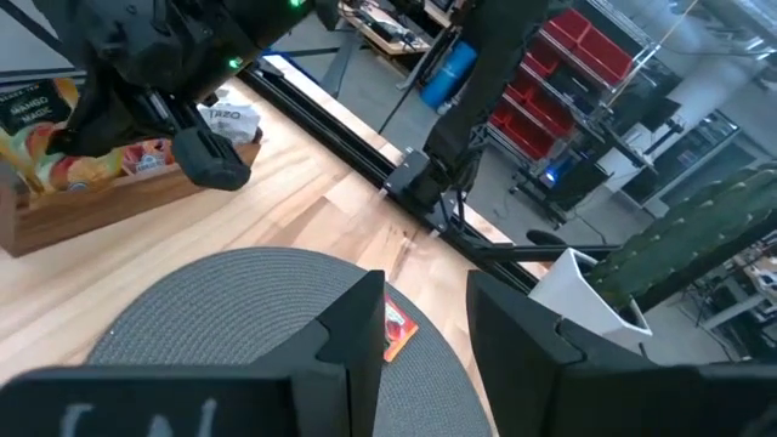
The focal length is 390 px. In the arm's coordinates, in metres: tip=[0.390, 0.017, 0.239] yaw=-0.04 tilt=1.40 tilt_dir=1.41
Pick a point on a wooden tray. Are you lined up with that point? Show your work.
Wooden tray: pixel (41, 220)
Going straight down, the gripper lands: below the image
Gap right in the image ≈ -0.173 m
Gap up in the image ≈ 0.151 m
Image right, in the arm's axes = (cos(yaw), sin(yaw)) = (cos(-0.04), sin(-0.04)) = (0.999, -0.040)
Image up, in the arm's axes = (-sin(yaw), cos(yaw)) = (0.040, 0.999)
Move = gap right × image right + gap up × image up = -0.173 × (0.999, -0.040) + 0.151 × (0.040, 0.999) = (-0.167, 0.158) m
Goal = tip + move = (0.390, 0.017) + (-0.167, 0.158) = (0.223, 0.175) m
Distance to move = √((-0.167)² + 0.158²) = 0.230 m
Lined up (within 0.02 m)? 0.230 ≥ 0.02, so no
